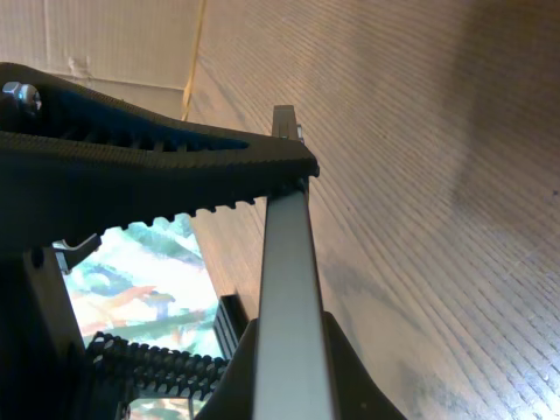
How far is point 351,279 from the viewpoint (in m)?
0.28

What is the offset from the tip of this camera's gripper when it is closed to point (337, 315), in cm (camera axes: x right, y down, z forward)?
(4.5, 4.7, 19.7)

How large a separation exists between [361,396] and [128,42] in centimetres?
66.2

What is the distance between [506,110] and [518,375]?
121 mm

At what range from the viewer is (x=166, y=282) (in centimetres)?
94.8

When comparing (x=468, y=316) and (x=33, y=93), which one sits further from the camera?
(x=468, y=316)

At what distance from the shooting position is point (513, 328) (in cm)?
17.2

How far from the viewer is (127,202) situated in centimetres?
6.2

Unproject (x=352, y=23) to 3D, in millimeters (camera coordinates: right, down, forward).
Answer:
(53, -135, 273)

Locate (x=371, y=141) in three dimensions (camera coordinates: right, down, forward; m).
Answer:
(0.062, -0.046, 0.256)

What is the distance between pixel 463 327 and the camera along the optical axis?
0.20m

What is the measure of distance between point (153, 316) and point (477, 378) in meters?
0.94

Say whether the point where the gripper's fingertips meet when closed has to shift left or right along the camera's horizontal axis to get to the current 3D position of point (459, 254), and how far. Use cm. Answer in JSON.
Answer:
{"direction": "right", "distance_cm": 9.4}

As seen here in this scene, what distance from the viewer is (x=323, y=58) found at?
305mm

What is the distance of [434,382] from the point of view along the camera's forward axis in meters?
0.21

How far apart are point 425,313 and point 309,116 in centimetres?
18.6

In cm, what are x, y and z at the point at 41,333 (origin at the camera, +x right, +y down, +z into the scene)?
(-6.7, 3.5, 10.5)

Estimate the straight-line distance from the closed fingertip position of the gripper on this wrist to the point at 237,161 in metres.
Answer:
0.05

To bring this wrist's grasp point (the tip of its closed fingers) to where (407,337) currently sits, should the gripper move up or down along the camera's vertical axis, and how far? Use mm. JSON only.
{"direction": "down", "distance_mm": 43}

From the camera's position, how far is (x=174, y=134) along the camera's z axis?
8.2 cm

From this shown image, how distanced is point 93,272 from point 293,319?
2.916 feet

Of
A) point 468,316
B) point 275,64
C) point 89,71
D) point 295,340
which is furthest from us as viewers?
point 89,71

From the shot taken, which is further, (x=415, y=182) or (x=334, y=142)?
(x=334, y=142)

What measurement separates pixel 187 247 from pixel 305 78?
0.66 m

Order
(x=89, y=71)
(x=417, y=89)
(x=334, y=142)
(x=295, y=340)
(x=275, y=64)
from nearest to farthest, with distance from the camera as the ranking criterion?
(x=295, y=340) < (x=417, y=89) < (x=334, y=142) < (x=275, y=64) < (x=89, y=71)

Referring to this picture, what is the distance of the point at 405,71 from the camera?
229mm

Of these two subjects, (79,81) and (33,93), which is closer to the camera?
(33,93)
